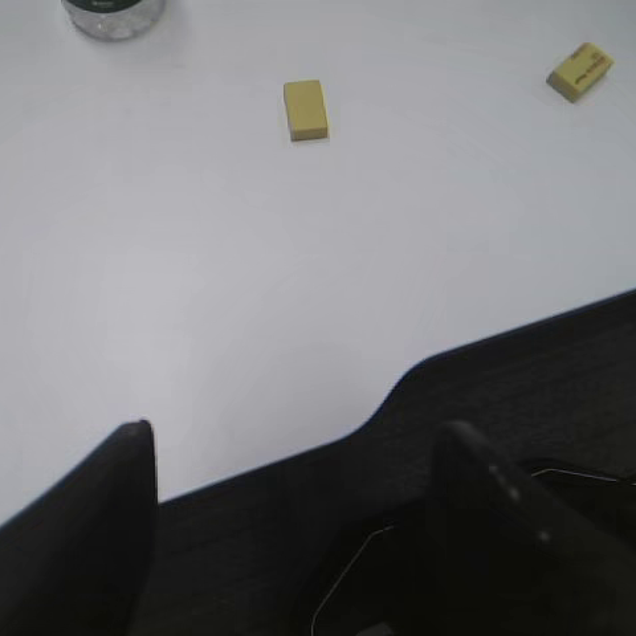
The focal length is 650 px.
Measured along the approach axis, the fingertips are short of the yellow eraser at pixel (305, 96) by 28.9 cm.
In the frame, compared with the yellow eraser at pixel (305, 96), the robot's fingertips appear lower.
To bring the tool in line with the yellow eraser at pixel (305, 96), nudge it right.
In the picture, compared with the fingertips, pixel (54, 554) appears lower.
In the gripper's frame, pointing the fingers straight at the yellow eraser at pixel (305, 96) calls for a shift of 1.2 cm to the right and 4.5 cm up.
